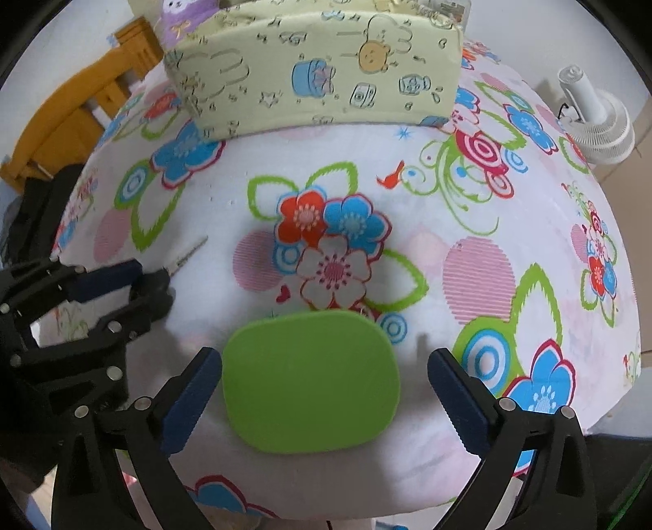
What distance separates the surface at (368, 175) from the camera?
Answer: Approx. 15.8 cm.
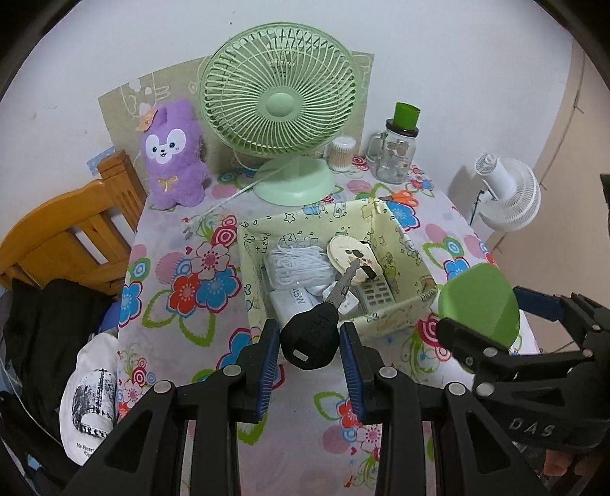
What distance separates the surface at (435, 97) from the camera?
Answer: Approx. 45.0 cm.
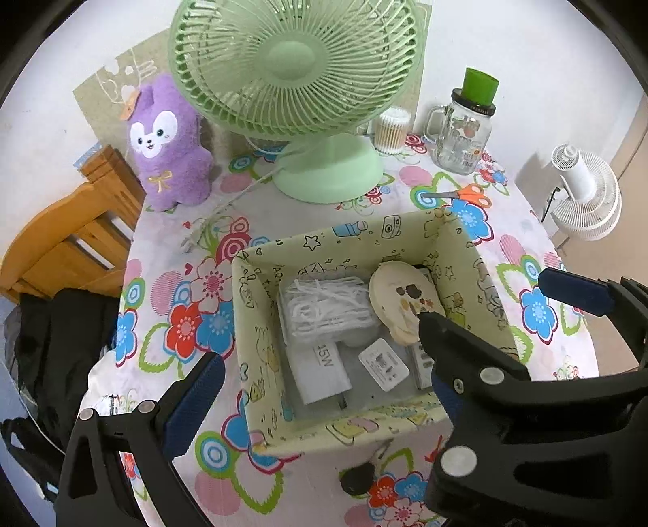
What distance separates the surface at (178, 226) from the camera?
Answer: Approx. 33.7 cm.
